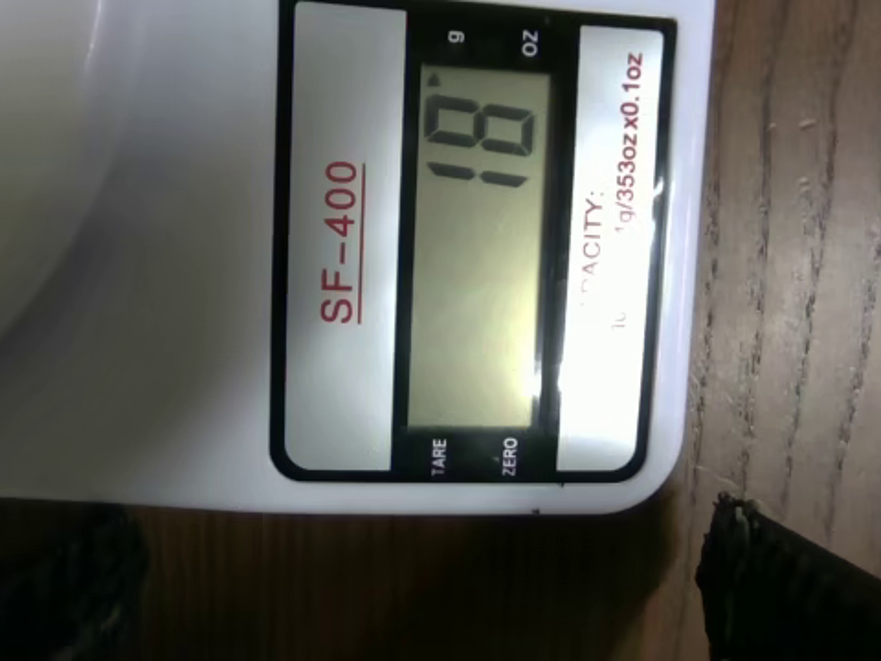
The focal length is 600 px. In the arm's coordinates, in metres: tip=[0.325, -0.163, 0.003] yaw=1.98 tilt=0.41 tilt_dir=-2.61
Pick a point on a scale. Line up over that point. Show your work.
Scale: at (356, 318)
Spot straight below the gripper: (425, 516)
Offset right in the image ≈ -0.009 m
Offset up in the image ≈ 0.037 m
Image right, in the arm's axes = (cos(yaw), sin(yaw)) = (cos(1.98), sin(1.98)) = (-0.398, 0.917)
Image up, in the arm's axes = (-sin(yaw), cos(yaw)) = (-0.917, -0.398)
Move = offset right · image right + offset up · image up = -0.009 · (-0.398, 0.917) + 0.037 · (-0.917, -0.398) = (-0.030, -0.023) m
Goal = tip + move = (0.325, -0.163) + (-0.030, -0.023) = (0.295, -0.186) m
Distance to move = √((-0.030)² + (-0.023)²) = 0.038 m
Lined up to begin with (within 0.02 m)? 0.038 ≥ 0.02, so no
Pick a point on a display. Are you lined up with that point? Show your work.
Display: at (474, 377)
Spot straight below the gripper: (425, 516)
Offset right in the image ≈ 0.009 m
Offset up in the image ≈ 0.028 m
Image right, in the arm's axes = (cos(yaw), sin(yaw)) = (cos(1.98), sin(1.98)) = (-0.398, 0.917)
Image up, in the arm's axes = (-sin(yaw), cos(yaw)) = (-0.917, -0.398)
Move = offset right · image right + offset up · image up = 0.009 · (-0.398, 0.917) + 0.028 · (-0.917, -0.398) = (-0.029, -0.003) m
Goal = tip + move = (0.325, -0.163) + (-0.029, -0.003) = (0.296, -0.166) m
Distance to move = √((-0.029)² + (-0.003)²) = 0.029 m
Lined up (within 0.02 m)? 0.029 ≥ 0.02, so no
